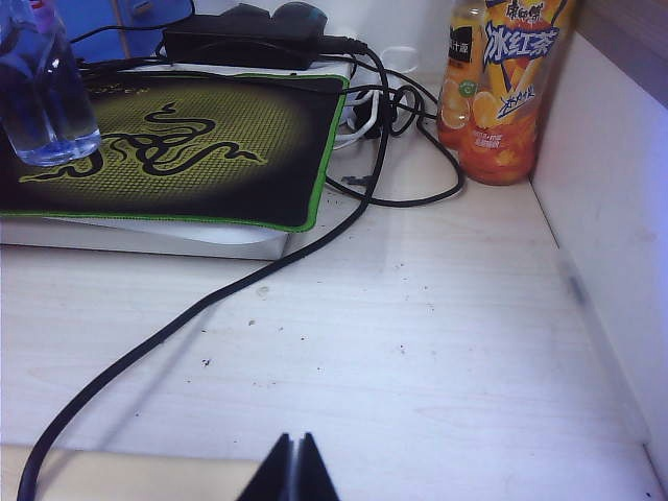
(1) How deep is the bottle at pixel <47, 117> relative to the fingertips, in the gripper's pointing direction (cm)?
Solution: 24.4
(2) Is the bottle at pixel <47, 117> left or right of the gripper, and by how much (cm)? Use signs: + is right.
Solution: -18.7
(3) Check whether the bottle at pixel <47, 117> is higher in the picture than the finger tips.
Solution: yes
